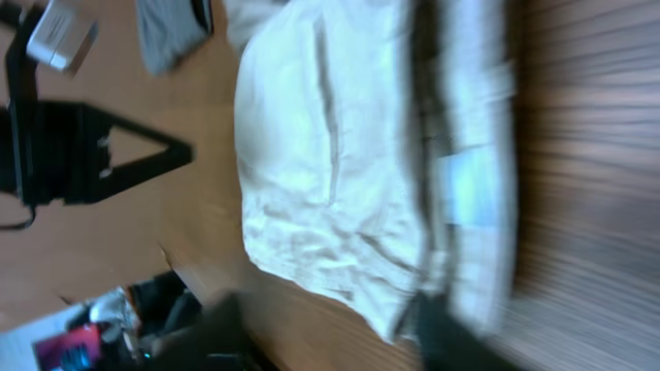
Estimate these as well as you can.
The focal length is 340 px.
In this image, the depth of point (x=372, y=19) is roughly 199 mm.
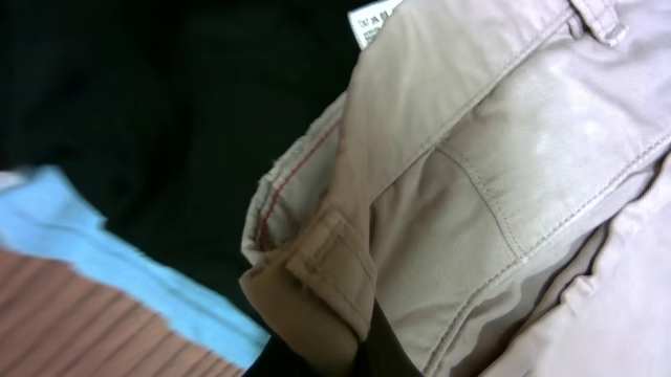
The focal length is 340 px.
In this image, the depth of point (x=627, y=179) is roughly 109 mm.
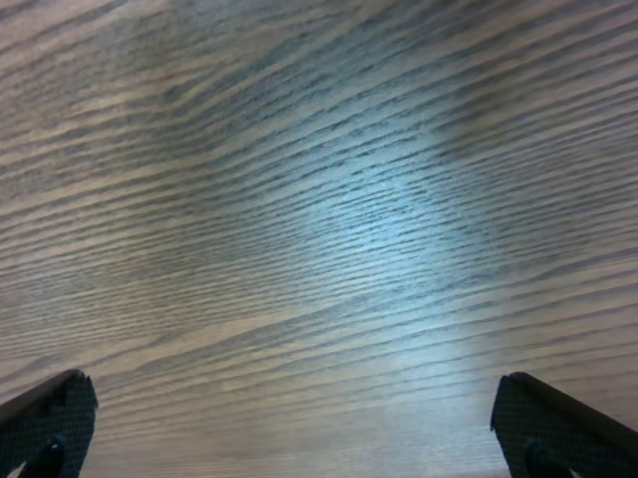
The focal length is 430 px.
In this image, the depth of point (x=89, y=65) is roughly 108 mm.
